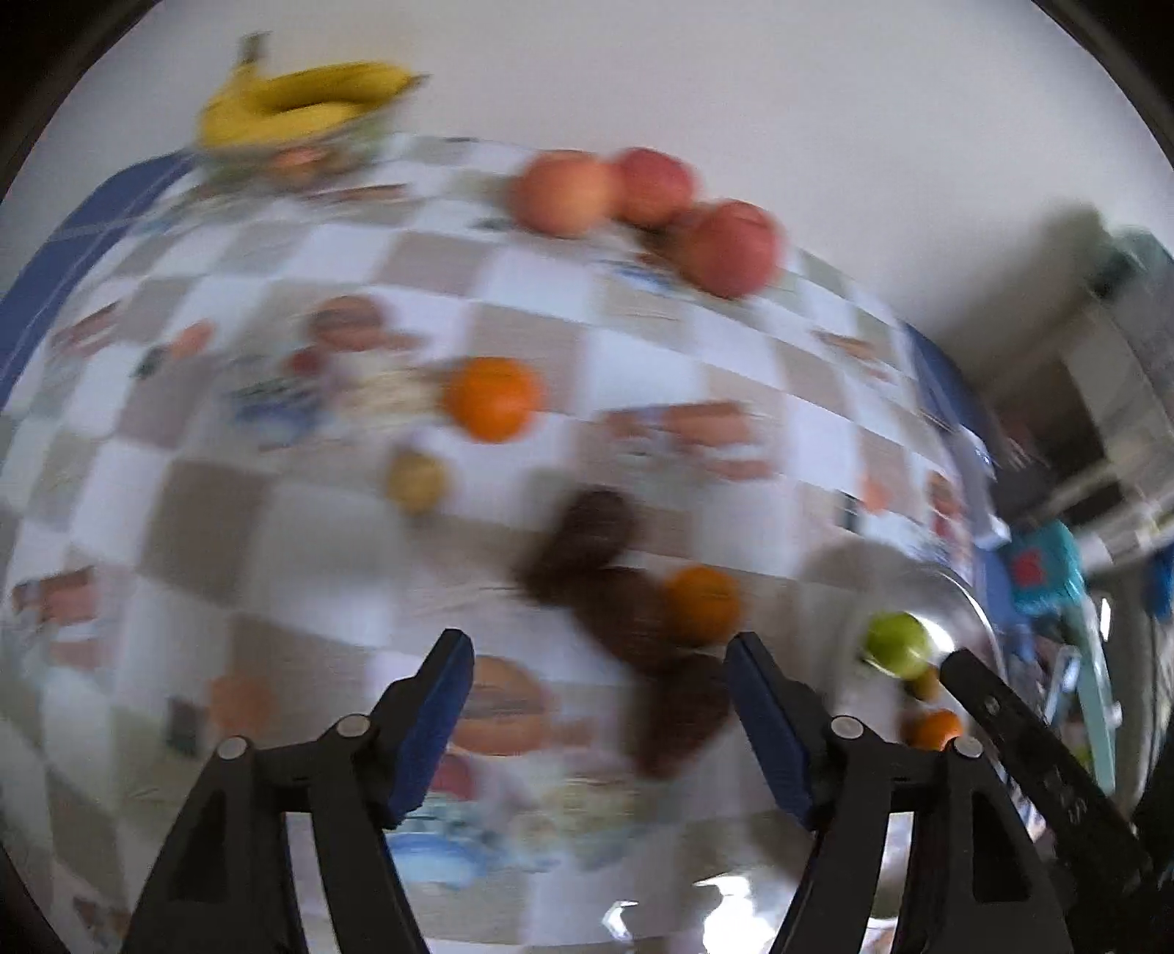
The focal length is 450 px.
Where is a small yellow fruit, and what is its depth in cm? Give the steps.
Pixel: (417, 478)
Edge pixels: (408, 513), (426, 453)
Span in the image = √((426 - 408)² + (513 - 453)²) = 63 px
Actual span ≈ 2.5 cm
Distance from the camera = focal length × actual span / span in the image = 450 × 2.5 / 63 = 17.9 cm
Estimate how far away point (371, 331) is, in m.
0.202
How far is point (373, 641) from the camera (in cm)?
15.6
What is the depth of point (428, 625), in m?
0.165
